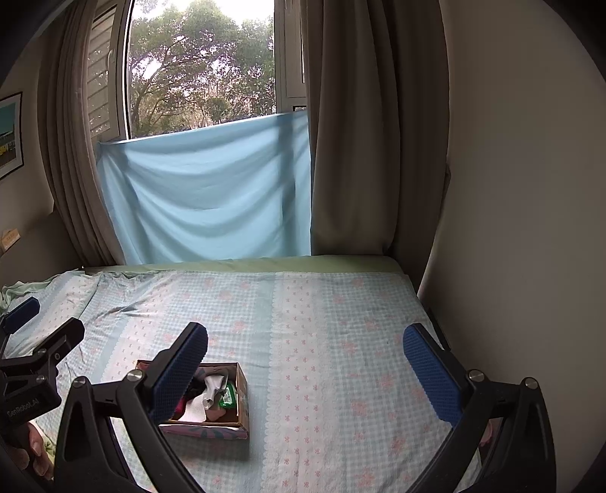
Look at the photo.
(1) How far from the camera would you say the spot at pixel (235, 187) is in cm?
Solution: 104.2 cm.
(2) What distance separates the spot at pixel (456, 328) from the spot at pixel (280, 111) in cm?
Solution: 117.7 cm.
(3) What's the range from the camera to the spot at pixel (200, 191) in cm?
Solution: 103.6 cm.
(4) How far into the scene is the spot at pixel (456, 328), counting from the camera in cm?
Solution: 74.2 cm.
(5) I'm wondering how far the spot at pixel (235, 187) is from the spot at pixel (200, 191). In cm, please.
Solution: 18.2 cm.
(6) Estimate depth: the spot at pixel (346, 449). In cm, please.
Solution: 38.0 cm.
(7) Report the depth value at the spot at pixel (342, 432). In cm, please.
Solution: 42.1 cm.
